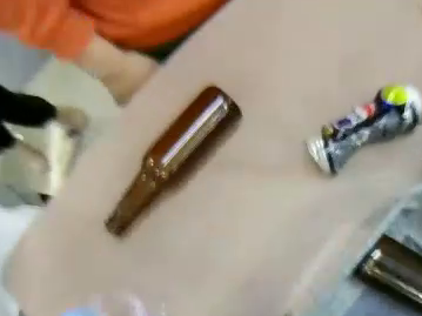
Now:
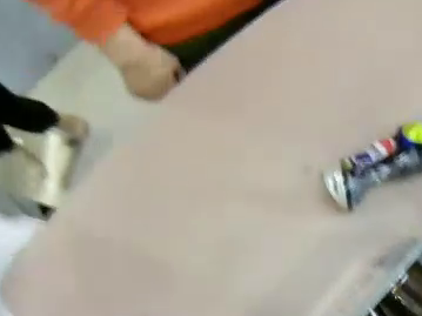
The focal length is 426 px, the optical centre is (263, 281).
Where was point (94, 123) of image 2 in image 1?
[92, 113]
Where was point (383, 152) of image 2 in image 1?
[363, 115]
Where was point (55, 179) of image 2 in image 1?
[58, 169]
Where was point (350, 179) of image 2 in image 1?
[331, 143]
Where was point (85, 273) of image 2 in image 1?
[82, 253]
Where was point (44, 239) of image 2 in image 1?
[42, 224]
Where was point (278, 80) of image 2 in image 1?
[257, 53]
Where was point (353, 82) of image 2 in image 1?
[331, 50]
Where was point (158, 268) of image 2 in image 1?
[151, 243]
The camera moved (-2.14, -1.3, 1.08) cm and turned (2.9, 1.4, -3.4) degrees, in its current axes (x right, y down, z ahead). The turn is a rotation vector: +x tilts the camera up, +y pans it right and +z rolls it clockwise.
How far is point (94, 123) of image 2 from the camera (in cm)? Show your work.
Same point in image 1: (92, 113)
Lens distortion: too large to triangulate
Depth by eye ~ 147.2 cm
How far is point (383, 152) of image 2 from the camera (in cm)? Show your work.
Same point in image 1: (363, 115)
Lens distortion: too large to triangulate
Depth by eye ~ 42.2 cm
